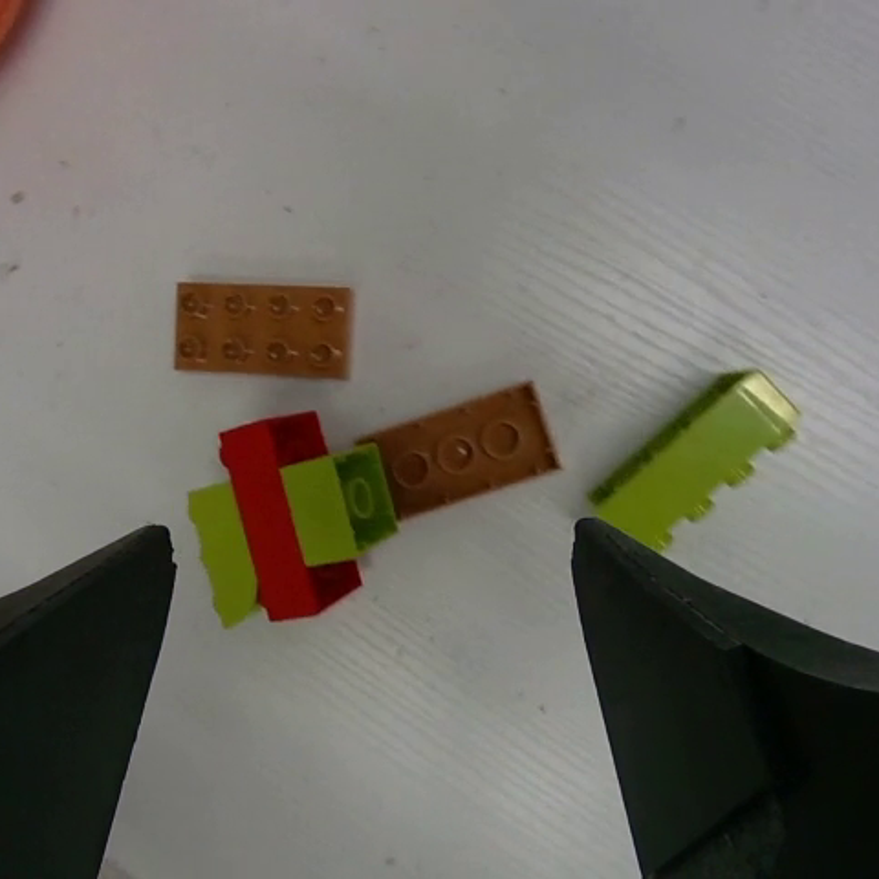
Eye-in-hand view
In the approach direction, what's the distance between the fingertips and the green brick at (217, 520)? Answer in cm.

about 5.2 cm

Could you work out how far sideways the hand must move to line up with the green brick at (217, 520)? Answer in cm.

left 5.3 cm

